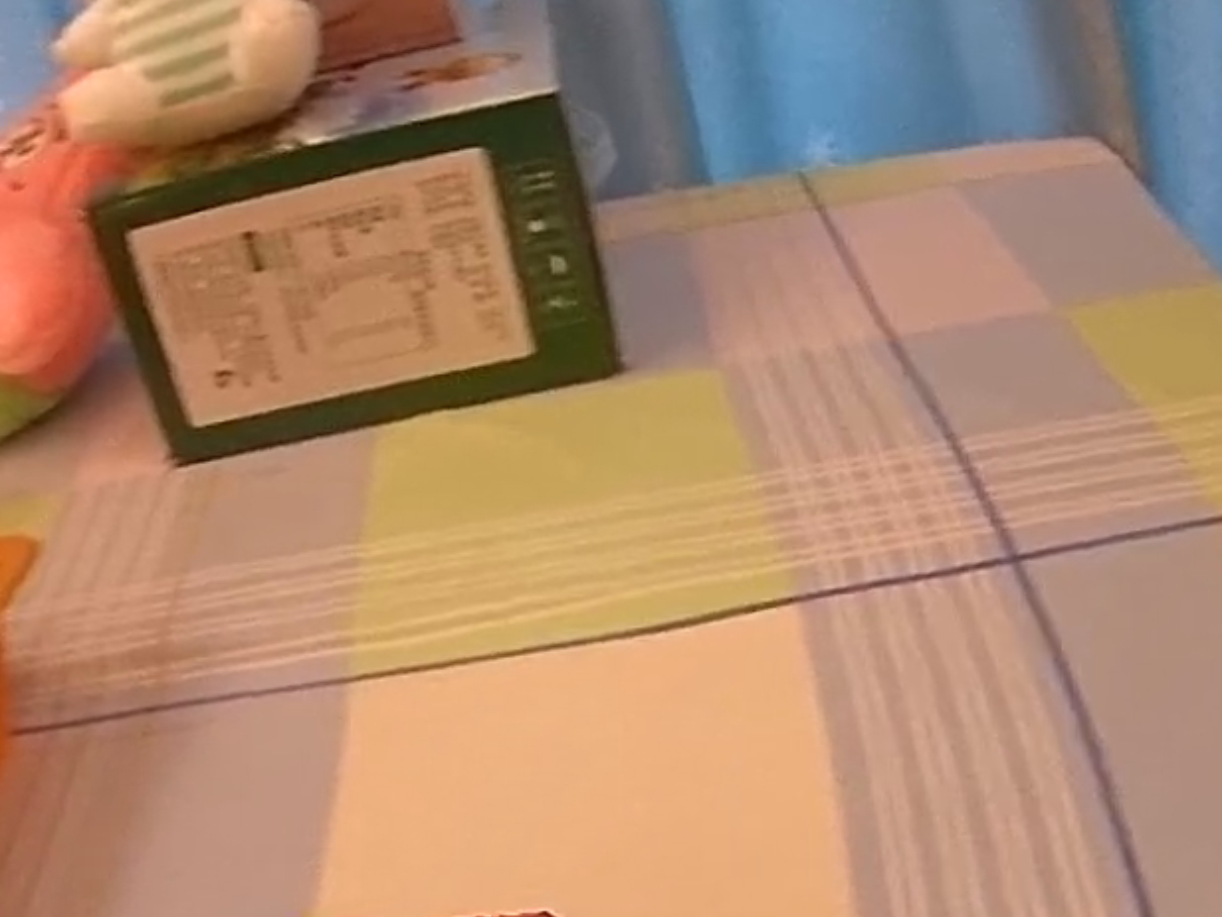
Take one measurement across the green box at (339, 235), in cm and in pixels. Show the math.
Actual span ≈ 20.3 cm
Edge pixels: (116, 289), (582, 178)
Apparent span = √((582 − 116)² + (289 − 178)²) = 479 px
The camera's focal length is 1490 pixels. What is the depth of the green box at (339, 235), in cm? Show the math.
Distance = focal length × actual span / apparent span = 1490 × 20.3 / 479 = 63.1 cm
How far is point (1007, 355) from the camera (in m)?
0.570
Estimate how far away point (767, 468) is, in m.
0.541
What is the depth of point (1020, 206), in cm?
69.3
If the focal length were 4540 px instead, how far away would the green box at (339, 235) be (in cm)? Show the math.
Distance = focal length × actual span / apparent span = 4540 × 20.3 / 479 = 192.4 cm
